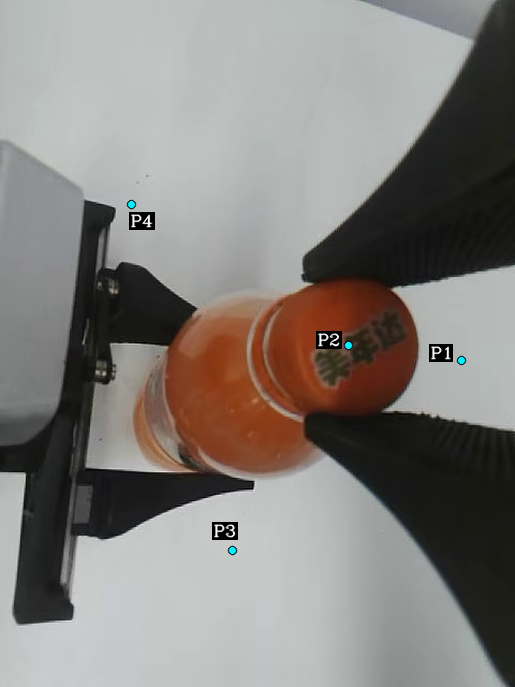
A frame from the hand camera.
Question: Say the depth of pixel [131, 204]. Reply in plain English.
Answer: Pixel [131, 204] sits about 37.2 centimeters away.

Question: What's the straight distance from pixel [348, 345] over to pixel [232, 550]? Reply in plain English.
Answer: Close to 25.6 centimeters.

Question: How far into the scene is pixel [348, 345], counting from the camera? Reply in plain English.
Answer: That's 10.6 centimeters.

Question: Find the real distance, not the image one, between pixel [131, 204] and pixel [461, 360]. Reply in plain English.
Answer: Roughly 26.8 centimeters.

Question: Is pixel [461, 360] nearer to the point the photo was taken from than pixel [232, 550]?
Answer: No

